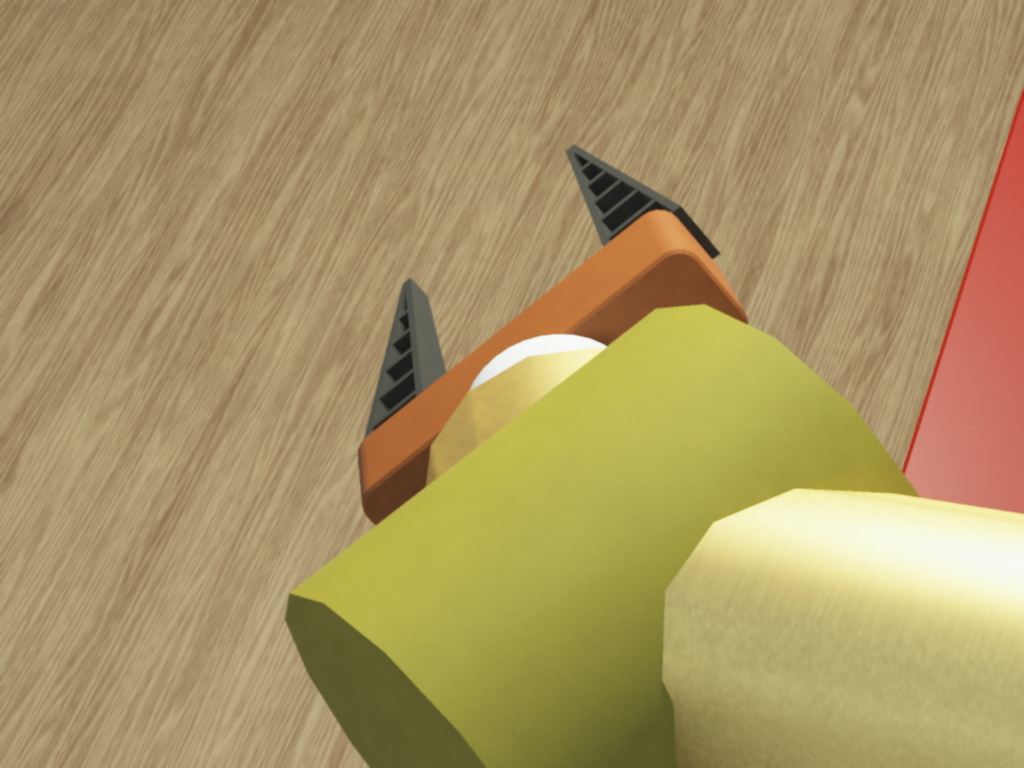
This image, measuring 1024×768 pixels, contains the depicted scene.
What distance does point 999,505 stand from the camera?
1043 mm

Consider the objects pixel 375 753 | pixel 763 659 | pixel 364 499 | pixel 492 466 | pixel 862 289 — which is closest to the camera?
pixel 763 659

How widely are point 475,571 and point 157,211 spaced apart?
187.5 centimetres

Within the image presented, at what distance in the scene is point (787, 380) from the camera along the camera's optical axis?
42.9cm

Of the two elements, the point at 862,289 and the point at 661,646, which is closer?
the point at 661,646

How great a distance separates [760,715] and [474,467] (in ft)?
0.295

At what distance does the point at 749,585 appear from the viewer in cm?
39.8

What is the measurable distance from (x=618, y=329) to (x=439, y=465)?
0.080 metres

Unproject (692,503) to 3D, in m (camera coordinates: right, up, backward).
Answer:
(0.038, -0.025, -0.414)

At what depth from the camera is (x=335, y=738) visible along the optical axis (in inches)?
74.40

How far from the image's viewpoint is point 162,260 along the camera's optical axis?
7.178 feet

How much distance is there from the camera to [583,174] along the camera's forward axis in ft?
2.181

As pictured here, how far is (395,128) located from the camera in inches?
89.93

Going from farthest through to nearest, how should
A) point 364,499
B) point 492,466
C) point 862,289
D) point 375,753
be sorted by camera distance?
1. point 862,289
2. point 364,499
3. point 375,753
4. point 492,466

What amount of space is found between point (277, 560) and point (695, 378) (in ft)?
5.227

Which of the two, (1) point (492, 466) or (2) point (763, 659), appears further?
(1) point (492, 466)

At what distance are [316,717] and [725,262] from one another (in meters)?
0.687

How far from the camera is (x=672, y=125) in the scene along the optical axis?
7.492 ft

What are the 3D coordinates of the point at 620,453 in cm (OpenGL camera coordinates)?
(2.3, -1.5, -42.1)

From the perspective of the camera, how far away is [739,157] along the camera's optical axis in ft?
7.408

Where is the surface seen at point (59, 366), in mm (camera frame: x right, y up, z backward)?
(-489, 19, -2115)

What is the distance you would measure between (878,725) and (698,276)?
19.5 centimetres
